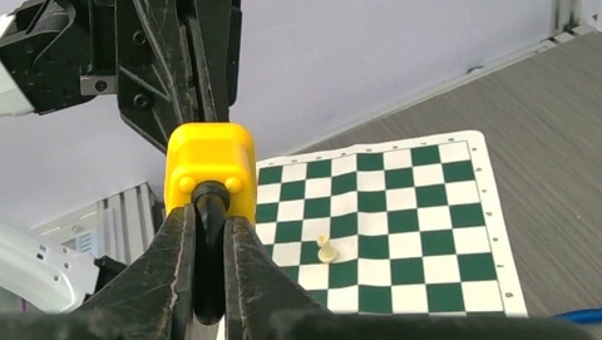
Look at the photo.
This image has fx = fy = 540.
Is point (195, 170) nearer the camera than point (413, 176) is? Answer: yes
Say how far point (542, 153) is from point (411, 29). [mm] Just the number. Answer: 273
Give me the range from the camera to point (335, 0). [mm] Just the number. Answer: 793
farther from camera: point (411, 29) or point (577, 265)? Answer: point (411, 29)
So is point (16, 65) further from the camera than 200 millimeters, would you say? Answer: yes
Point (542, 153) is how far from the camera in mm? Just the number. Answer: 729
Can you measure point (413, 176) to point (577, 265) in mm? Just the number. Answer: 218
